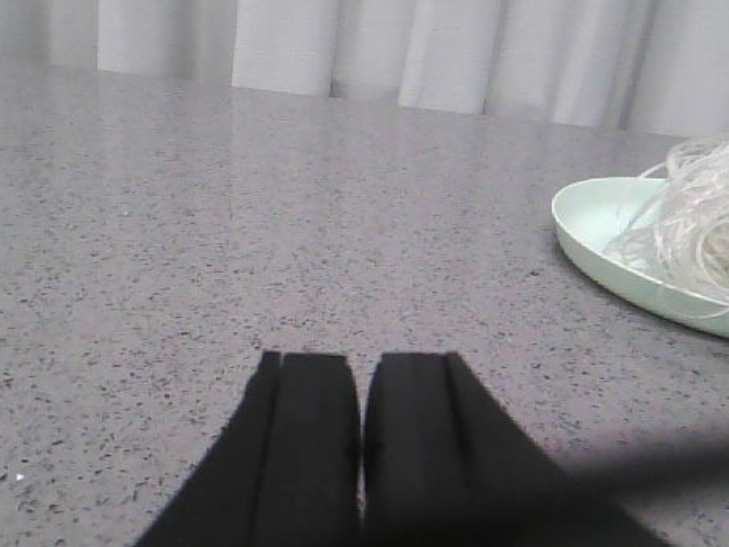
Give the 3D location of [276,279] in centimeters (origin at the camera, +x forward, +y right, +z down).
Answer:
(35.9, -4.1, 0.3)

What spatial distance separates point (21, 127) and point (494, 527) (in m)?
0.534

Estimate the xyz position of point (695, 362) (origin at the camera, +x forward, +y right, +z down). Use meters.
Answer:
(0.328, 0.139, 0.037)

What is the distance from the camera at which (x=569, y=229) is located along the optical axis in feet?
1.414

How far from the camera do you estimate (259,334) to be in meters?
0.313

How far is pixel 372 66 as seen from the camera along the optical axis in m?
0.730

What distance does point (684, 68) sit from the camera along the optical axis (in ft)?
2.319

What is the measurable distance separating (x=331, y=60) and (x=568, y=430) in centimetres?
52.3

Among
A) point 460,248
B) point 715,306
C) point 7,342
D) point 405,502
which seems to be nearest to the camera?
point 405,502

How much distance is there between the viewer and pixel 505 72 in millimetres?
725

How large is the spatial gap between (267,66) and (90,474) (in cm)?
53.6

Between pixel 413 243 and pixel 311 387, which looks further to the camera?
pixel 413 243

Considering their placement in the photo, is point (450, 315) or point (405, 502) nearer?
point (405, 502)

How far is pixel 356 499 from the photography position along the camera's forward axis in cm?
8.2

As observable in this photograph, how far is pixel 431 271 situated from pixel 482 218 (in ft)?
0.296

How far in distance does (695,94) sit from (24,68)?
61.6cm

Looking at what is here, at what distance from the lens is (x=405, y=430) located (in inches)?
3.66

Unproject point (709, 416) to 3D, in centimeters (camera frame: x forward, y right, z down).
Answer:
(29.3, 12.9, 5.3)

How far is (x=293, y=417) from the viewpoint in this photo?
93 mm

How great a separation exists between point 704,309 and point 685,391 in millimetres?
48

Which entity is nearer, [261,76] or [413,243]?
[413,243]

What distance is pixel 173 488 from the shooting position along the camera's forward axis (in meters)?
0.230

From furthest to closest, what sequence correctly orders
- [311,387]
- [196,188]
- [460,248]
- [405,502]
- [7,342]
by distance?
[196,188], [460,248], [7,342], [311,387], [405,502]
